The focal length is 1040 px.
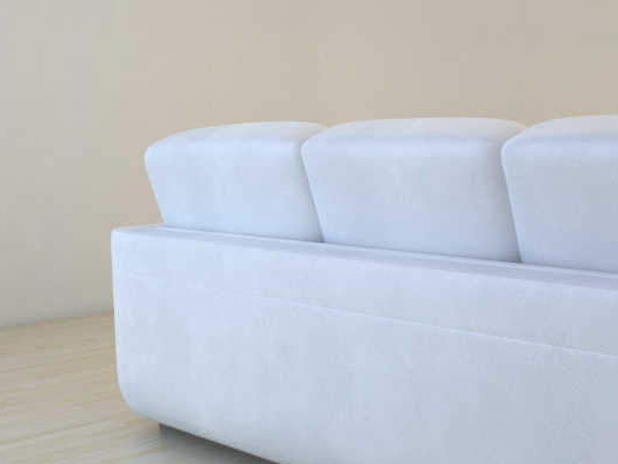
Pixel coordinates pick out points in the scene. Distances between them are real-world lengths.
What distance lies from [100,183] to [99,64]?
1.76ft

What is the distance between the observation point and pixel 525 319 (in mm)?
1847

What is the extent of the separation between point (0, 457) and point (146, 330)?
0.50 m

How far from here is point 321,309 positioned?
226 cm

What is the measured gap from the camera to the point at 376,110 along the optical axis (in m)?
6.03

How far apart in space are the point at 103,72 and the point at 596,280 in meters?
3.49

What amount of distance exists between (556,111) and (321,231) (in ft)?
16.7

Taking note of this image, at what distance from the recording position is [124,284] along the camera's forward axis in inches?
113

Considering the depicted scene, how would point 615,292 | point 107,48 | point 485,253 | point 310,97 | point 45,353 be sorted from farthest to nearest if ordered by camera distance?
point 310,97, point 107,48, point 45,353, point 485,253, point 615,292

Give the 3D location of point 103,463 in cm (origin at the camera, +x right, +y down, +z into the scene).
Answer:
(-53, 59, 267)

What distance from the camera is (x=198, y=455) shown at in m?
2.72

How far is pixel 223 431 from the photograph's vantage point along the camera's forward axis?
2594 millimetres

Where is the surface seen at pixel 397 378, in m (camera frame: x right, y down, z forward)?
(0.18, 0.30, 2.10)

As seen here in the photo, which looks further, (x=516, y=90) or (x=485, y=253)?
(x=516, y=90)

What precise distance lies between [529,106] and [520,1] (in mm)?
682

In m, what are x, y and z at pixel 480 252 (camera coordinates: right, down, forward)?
(0.35, 0.04, 2.09)

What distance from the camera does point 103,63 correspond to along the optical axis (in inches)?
191

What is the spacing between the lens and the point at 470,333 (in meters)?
1.95

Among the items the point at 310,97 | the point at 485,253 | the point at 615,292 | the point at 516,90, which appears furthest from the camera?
the point at 516,90

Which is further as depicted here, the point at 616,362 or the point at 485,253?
the point at 485,253

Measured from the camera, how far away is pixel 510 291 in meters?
1.87

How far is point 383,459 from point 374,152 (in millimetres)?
644
